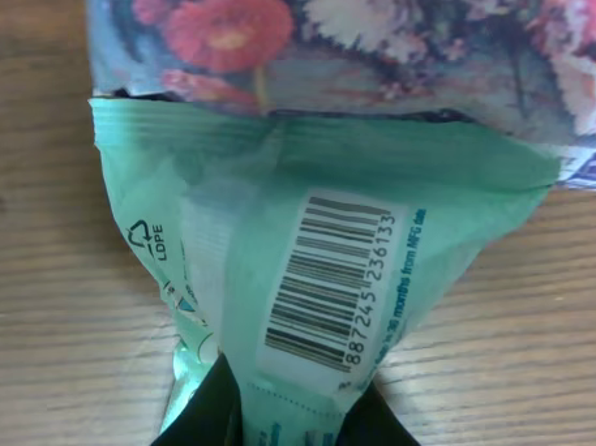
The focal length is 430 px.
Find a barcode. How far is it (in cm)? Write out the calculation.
Position in the image: (321, 327)
Edges: (311, 362), (358, 196)
Size in the image = √((358 − 311)² + (362 − 196)²) = 173 px
Physical size ≈ 2.9 cm
Distance from the camera = focal length × physical size / size in the image = 430 × 2.9 / 173 = 7.2 cm
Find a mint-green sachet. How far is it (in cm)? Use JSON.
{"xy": [307, 223], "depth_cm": 7.3}
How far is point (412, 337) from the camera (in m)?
0.12
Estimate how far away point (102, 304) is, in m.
0.12
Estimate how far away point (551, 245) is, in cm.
11.5
